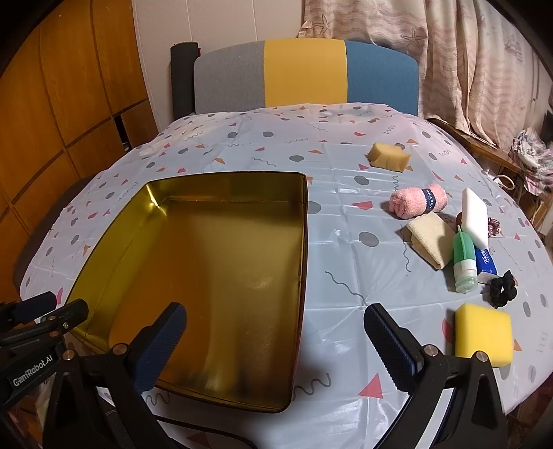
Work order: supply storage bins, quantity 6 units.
depth from camera for the spot at pixel (166, 379)
Answer in meters. 0.156 m
I need to know which is nearer the camera, the point at (145, 220) or the spot at pixel (348, 315). the spot at pixel (348, 315)
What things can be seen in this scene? A large bin, a bed, a headboard, yellow blocks, a green bottle, a pink roll, a black scrunchie-like item, curtains, a wooden cabinet and black grippers.
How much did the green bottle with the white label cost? Can't tell from the photo.
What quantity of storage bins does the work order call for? The work order calls for 6 units.
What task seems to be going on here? Robot grippers seem to be set up to sort small items on the bed, perhaps into the bin.
For this image, determine the depth of the point at (339, 207). Answer in meters. 0.310 m
